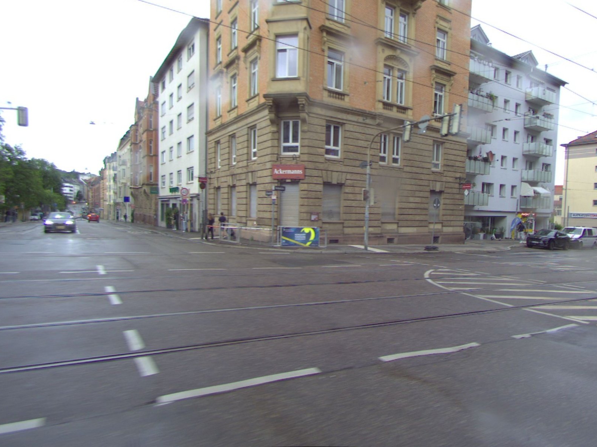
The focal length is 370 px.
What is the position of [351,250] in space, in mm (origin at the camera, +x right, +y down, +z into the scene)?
(2575, 1262, 17829)

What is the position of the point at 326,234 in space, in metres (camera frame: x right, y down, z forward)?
(1.59, 0.62, 20.62)

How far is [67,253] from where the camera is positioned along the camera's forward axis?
11.5m

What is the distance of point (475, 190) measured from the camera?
33.9 metres

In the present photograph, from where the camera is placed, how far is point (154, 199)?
49895mm

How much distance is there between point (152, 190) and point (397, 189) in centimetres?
3365

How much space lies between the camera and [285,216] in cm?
2053

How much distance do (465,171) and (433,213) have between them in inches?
378

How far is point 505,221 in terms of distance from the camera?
37.3m

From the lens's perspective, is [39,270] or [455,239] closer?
[39,270]

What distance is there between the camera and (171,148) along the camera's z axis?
39904mm

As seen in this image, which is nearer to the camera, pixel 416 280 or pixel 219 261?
pixel 416 280

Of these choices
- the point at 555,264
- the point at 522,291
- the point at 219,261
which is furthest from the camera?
the point at 555,264

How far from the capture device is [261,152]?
68.1ft

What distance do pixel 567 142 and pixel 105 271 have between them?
75.6 meters

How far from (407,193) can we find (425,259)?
10667mm

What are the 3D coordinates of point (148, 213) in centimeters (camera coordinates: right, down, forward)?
(-2084, -136, 5208)

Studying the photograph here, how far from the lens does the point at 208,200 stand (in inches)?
1157

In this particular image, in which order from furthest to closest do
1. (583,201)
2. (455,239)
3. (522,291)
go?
(583,201)
(455,239)
(522,291)

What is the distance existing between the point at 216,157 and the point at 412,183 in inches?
574

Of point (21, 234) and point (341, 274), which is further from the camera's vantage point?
point (21, 234)

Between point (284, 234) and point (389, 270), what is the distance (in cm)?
816

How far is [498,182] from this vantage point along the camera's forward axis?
120 feet
